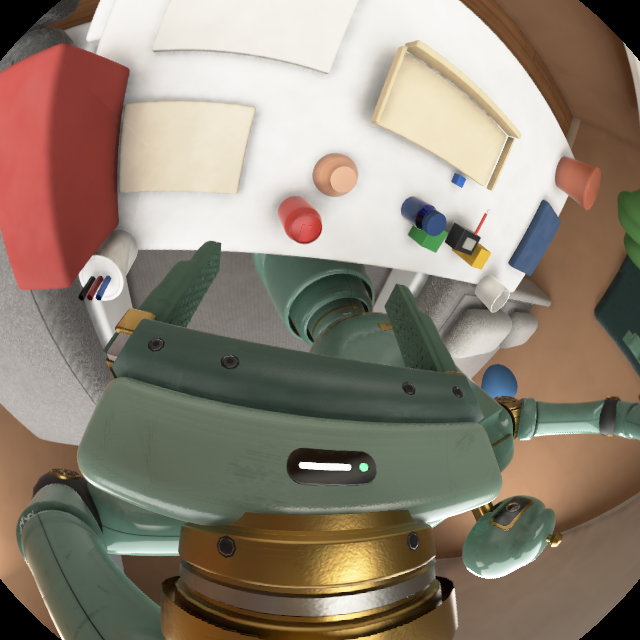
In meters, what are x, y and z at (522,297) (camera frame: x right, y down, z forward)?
(1.175, -0.131, 1.100)

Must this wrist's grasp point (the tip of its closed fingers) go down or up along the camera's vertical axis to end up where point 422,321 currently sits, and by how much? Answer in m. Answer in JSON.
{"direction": "down", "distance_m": 0.028}

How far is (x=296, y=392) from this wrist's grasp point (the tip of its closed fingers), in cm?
10.3

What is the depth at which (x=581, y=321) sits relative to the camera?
119.6 centimetres

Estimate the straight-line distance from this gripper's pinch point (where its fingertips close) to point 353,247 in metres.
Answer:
0.32

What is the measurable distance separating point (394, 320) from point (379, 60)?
387 millimetres

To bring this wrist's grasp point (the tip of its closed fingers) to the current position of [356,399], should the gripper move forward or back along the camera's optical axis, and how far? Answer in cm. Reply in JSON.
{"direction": "back", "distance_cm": 9.0}

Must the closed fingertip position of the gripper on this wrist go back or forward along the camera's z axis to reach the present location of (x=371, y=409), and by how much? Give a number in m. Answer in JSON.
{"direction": "back", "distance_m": 0.091}

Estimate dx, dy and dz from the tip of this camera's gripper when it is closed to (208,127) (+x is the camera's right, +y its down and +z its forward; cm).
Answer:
(-13.4, -21.6, 7.5)

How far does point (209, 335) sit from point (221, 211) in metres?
0.33

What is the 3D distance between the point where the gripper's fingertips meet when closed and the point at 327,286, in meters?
0.54

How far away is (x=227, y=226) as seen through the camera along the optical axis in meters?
0.35

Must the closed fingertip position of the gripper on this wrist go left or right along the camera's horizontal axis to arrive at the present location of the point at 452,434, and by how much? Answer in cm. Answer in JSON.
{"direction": "right", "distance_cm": 4.4}

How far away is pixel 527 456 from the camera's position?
1506 millimetres

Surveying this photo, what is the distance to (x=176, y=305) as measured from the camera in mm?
86

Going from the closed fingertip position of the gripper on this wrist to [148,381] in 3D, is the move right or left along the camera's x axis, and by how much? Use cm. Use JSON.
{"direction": "left", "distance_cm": 3.3}

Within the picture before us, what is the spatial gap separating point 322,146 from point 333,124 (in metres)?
0.04

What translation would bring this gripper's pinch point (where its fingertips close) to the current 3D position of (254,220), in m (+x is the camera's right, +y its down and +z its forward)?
(-0.095, -0.127, 0.205)

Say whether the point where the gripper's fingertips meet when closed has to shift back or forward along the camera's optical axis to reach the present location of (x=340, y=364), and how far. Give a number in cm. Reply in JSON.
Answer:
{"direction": "back", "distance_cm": 8.2}

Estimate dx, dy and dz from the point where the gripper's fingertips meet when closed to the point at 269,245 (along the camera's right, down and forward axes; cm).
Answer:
(-7.7, -9.6, 24.4)
